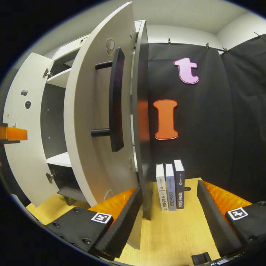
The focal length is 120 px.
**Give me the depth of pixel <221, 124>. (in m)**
0.698

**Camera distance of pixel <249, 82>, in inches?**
18.1

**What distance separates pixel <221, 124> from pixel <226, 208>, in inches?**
34.7

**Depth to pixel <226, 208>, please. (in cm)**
5.4

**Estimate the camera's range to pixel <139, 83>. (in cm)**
36.1

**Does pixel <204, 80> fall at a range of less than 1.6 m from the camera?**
Yes

